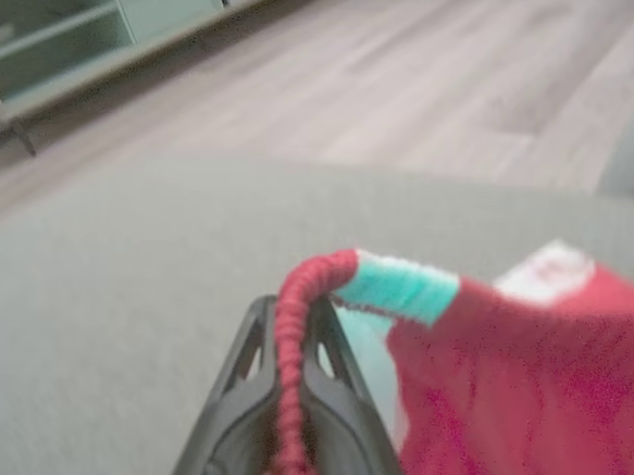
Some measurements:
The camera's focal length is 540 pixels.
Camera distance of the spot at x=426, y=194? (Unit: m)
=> approx. 0.320 m
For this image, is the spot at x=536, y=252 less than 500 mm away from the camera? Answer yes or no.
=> yes
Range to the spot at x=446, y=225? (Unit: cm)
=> approx. 28.0 cm
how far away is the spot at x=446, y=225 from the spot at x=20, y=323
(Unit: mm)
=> approx. 236 mm
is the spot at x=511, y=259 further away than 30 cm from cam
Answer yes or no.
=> no
